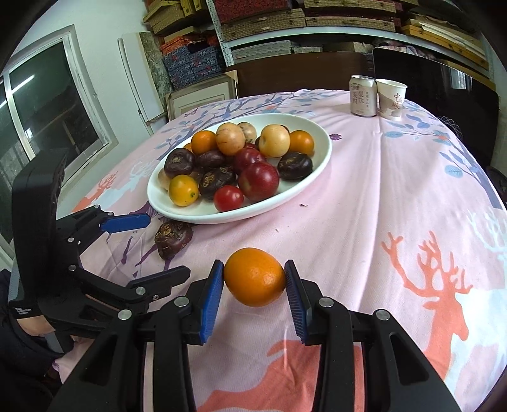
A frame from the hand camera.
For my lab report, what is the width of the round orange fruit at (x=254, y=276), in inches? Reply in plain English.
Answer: The real width of the round orange fruit at (x=254, y=276) is roughly 1.5 in.
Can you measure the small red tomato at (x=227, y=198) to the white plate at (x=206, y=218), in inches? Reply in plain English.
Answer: Going straight from the small red tomato at (x=227, y=198) to the white plate at (x=206, y=218) covers 1.2 in.
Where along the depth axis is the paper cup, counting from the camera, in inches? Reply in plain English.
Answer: Along the camera's viewing axis, the paper cup is 10.3 in out.
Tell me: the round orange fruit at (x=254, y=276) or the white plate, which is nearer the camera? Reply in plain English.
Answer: Of the round orange fruit at (x=254, y=276) and the white plate, the lower depth value goes to the round orange fruit.
